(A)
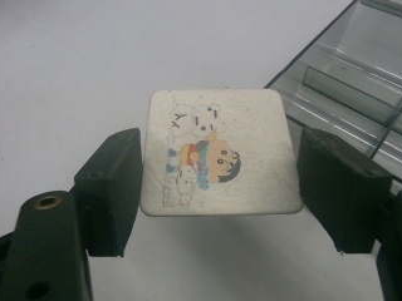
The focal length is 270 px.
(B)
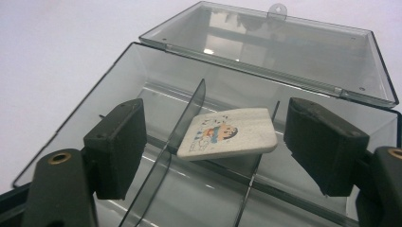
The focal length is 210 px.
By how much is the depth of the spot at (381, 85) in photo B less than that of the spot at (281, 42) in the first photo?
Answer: 0.090 m.
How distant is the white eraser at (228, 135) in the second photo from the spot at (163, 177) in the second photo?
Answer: 0.059 m.
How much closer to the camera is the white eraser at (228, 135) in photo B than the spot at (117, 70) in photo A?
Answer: 0.094 m.
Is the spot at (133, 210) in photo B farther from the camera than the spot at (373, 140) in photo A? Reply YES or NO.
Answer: NO.
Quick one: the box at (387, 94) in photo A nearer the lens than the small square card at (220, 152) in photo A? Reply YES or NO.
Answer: NO.
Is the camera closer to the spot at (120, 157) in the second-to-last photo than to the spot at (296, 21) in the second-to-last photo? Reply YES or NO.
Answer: YES.
